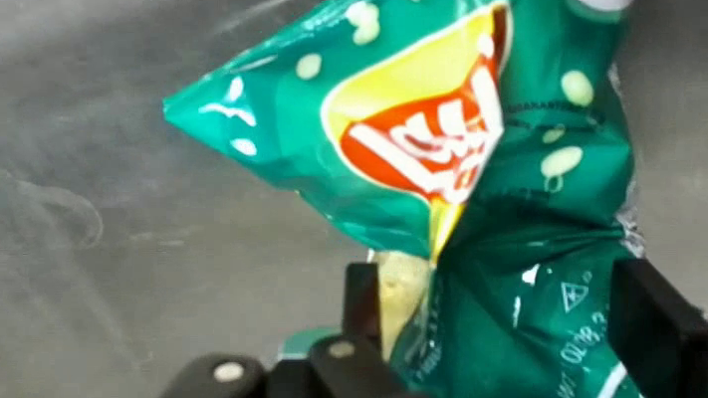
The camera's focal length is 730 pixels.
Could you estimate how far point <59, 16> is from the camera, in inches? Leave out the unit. 8
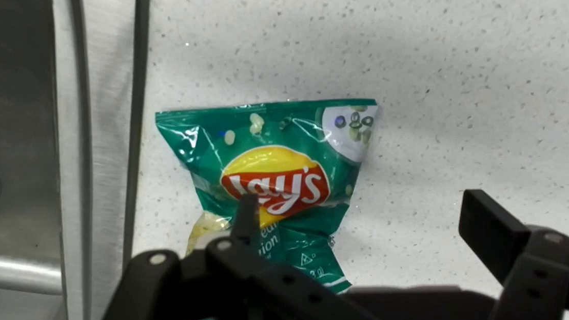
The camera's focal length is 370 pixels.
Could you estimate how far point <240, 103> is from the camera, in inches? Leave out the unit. 9
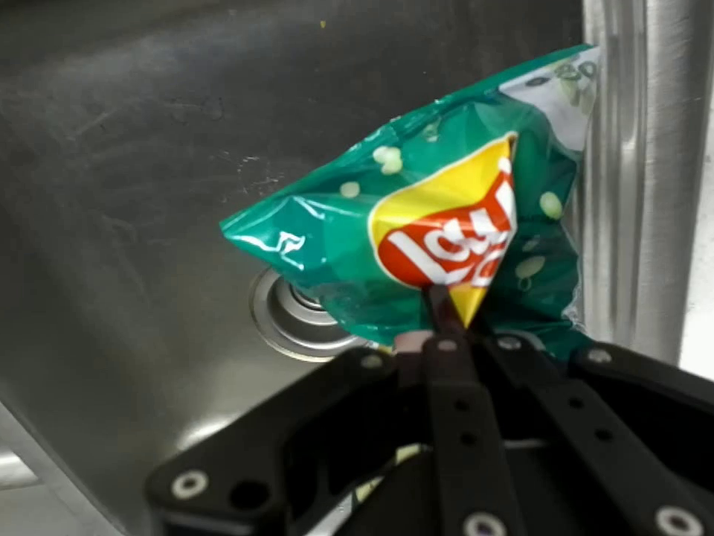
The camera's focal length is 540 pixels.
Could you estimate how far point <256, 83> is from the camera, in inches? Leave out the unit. 14
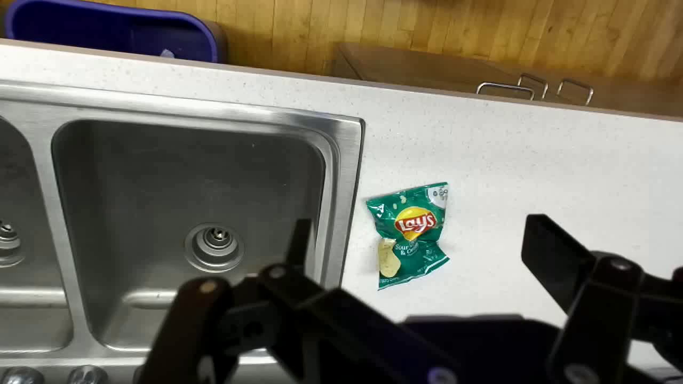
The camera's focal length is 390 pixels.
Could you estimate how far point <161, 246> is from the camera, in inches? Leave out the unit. 29
